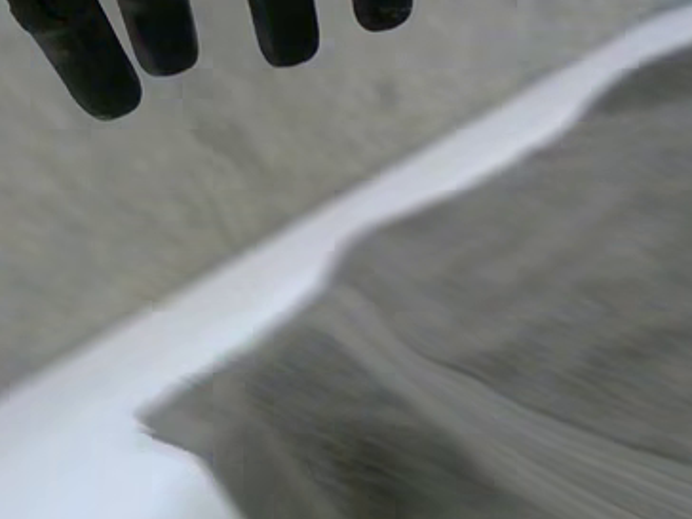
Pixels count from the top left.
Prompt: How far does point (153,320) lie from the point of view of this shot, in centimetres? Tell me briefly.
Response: Judging by eye, point (153,320) is 63.8 cm from the camera.

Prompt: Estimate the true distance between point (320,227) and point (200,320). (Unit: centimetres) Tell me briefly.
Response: The Euclidean distance from point (320,227) to point (200,320) measures 15.5 cm.

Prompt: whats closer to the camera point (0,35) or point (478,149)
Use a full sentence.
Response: Between point (0,35) and point (478,149), the one more in the foreground is point (0,35).

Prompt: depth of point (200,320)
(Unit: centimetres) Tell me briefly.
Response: Point (200,320) lies at roughly 58.1 cm from the camera.

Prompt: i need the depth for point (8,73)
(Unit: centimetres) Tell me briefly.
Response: The distance between the lens and point (8,73) is 61.0 cm.

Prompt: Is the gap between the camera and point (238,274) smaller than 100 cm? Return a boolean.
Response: True

